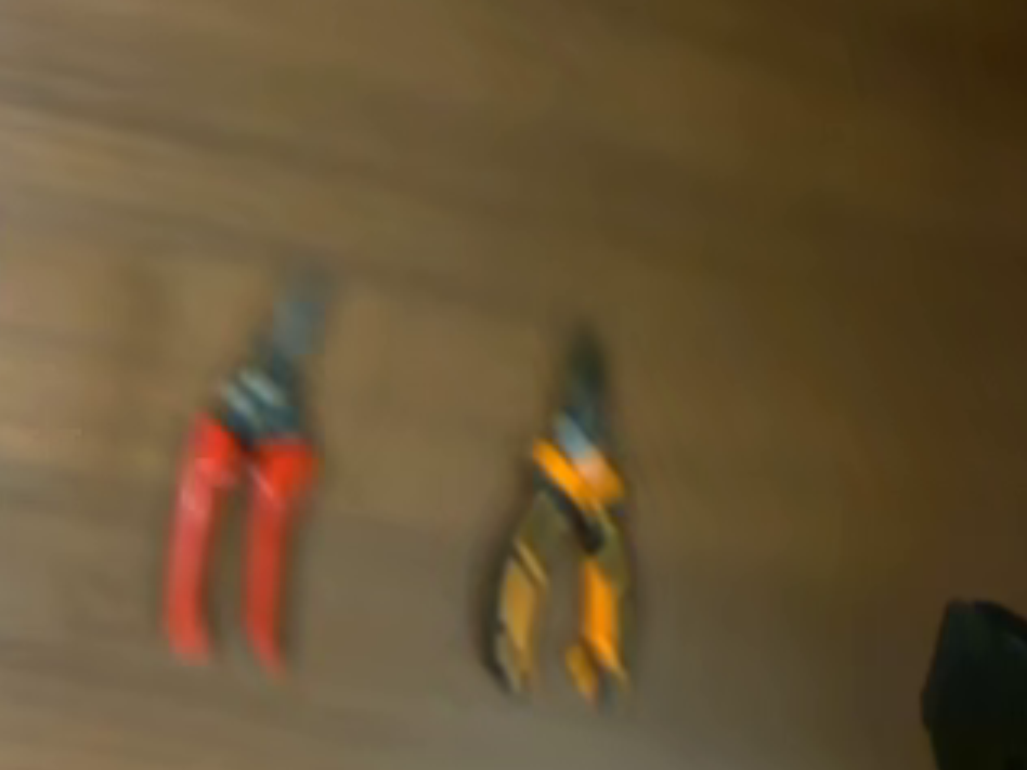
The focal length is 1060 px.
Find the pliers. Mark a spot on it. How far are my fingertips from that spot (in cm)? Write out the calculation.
Where the fingertips would meet: pixel (417, 647), depth ≈ 9.5 cm
Pliers: pixel (251, 440), depth ≈ 46.8 cm
Forward = object depth − fingertip depth = 46.8 − 9.5 = 37.3 cm
Right of the fingertips ≈ -7.4 cm
Down from the fingertips ≈ 4.5 cm
Straight-line distance = √(forward² + right² + down²) = √(37.3² + (-7.4)² + 4.5²) = 38.3 cm
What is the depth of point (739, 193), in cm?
53.5
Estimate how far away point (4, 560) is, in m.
0.442
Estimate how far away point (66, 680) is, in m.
0.438
